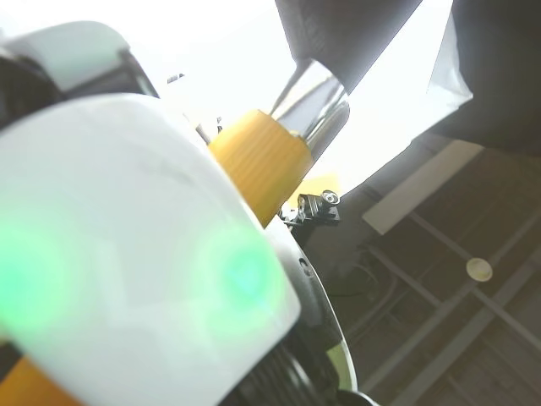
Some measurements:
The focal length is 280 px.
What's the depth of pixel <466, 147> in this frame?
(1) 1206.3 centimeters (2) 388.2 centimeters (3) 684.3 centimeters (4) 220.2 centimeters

4

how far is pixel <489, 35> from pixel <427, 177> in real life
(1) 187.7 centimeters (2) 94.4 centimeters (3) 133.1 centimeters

1

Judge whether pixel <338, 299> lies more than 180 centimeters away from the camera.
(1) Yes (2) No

1

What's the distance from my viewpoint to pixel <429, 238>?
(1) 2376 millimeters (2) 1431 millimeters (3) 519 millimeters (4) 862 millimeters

1

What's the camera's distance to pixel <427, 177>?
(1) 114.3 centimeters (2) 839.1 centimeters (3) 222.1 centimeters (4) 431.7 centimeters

3

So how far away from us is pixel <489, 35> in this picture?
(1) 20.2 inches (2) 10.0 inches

1

